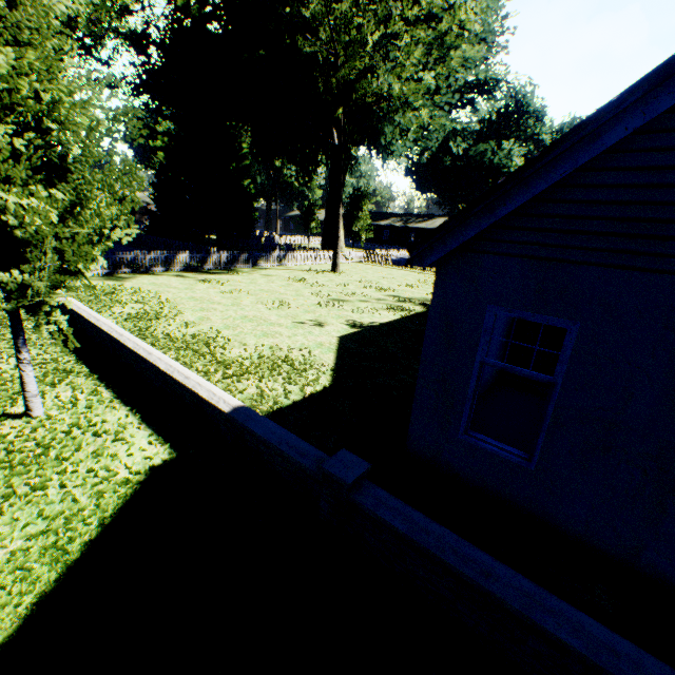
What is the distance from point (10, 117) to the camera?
4.64 meters

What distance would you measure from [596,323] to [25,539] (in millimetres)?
6922

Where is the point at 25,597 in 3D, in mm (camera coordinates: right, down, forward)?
(-2992, 2496, 3240)

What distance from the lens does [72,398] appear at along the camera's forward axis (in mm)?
6773

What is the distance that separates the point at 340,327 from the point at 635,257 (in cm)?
994

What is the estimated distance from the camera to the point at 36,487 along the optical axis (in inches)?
179

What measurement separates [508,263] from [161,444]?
19.3 feet

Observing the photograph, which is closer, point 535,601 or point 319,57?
point 535,601

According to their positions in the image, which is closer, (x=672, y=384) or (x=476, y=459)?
(x=672, y=384)

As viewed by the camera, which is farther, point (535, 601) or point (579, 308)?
point (579, 308)

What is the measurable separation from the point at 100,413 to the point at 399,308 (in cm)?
1313

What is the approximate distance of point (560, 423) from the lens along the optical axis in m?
4.23

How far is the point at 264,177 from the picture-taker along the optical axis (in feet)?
225

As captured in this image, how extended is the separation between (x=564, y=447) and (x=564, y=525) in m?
1.10

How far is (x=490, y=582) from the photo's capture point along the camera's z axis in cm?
301

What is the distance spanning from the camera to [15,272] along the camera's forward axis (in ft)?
15.3

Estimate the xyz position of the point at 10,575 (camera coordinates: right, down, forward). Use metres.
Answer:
(-3.30, 2.40, 3.40)

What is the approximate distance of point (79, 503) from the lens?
433cm

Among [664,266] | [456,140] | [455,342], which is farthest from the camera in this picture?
[456,140]

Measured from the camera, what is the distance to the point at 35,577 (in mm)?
3465

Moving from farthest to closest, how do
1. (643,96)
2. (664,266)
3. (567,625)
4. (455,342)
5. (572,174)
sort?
(455,342), (572,174), (664,266), (643,96), (567,625)

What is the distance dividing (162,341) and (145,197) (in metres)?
71.2

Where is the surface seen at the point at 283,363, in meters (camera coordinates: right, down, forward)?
(-1.48, 0.70, 9.18)
